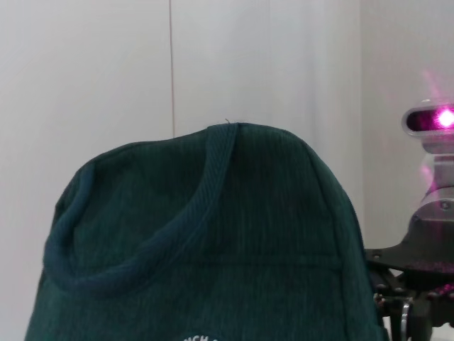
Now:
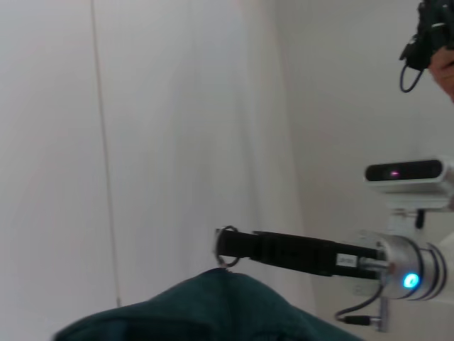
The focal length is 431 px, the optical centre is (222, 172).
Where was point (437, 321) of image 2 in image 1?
out of view
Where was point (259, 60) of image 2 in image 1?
out of view
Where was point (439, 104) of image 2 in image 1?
out of view
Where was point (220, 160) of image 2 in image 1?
[288, 91]
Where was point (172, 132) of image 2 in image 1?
[242, 56]
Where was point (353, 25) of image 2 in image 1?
out of view
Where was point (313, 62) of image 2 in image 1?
out of view
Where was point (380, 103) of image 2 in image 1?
out of view
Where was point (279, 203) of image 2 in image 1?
[345, 141]
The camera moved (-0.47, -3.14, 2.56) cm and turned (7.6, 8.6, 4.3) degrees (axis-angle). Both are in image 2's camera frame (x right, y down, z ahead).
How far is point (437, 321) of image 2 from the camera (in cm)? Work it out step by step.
Match in image 1: out of view, so can't triangulate
Depth by eye ≈ 131.6 cm
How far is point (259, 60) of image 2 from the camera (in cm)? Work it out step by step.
Match in image 1: out of view, so can't triangulate
Depth by eye ≈ 138.2 cm
